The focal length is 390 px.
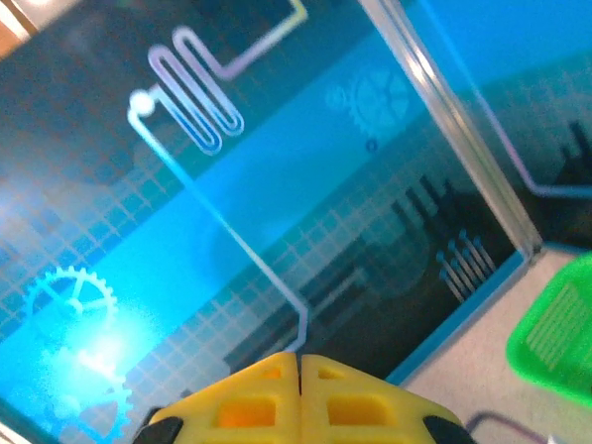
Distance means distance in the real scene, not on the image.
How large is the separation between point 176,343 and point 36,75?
523 mm

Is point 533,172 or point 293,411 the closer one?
point 293,411

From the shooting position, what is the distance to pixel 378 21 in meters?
0.760

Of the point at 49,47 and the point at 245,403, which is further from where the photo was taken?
the point at 49,47

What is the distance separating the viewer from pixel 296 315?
2.616 feet

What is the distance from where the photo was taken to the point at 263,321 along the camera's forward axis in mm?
781

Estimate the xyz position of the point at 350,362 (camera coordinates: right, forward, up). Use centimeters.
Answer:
(11.9, 84.2, -30.7)

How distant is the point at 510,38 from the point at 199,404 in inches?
28.39

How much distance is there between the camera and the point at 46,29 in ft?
2.057

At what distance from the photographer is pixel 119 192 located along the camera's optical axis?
27.03 inches

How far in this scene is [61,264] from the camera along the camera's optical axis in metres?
0.677

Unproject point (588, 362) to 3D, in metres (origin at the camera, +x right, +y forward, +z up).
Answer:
(0.458, 0.597, -0.220)

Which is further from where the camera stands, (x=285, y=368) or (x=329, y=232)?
(x=329, y=232)

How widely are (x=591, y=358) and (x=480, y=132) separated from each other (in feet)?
1.509

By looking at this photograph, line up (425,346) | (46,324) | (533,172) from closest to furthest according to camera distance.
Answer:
(46,324) < (533,172) < (425,346)

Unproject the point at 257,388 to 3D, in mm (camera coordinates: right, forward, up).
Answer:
(-7, 72, -32)

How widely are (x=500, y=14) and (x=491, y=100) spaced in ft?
0.552

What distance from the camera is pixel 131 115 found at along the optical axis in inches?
26.62

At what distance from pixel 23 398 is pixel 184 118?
584 mm

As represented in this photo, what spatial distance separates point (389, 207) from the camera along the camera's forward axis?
823mm

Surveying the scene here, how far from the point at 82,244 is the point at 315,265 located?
17.15 inches

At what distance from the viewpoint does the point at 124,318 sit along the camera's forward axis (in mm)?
714

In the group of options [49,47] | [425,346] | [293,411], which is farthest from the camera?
[425,346]
